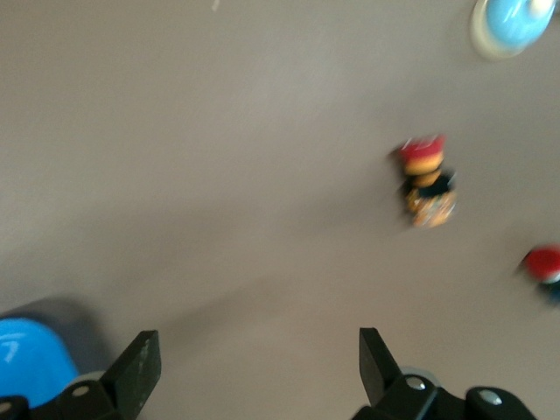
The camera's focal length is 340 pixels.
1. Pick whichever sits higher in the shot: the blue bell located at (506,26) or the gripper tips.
The blue bell located at (506,26).
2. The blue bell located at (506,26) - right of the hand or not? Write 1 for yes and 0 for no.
1
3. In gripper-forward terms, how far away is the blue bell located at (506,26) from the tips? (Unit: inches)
6.3 in.
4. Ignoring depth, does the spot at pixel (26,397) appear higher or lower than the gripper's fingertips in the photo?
Lower.
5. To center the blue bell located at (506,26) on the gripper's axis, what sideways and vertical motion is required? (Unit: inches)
Right 8.4 in / up 8.2 in.
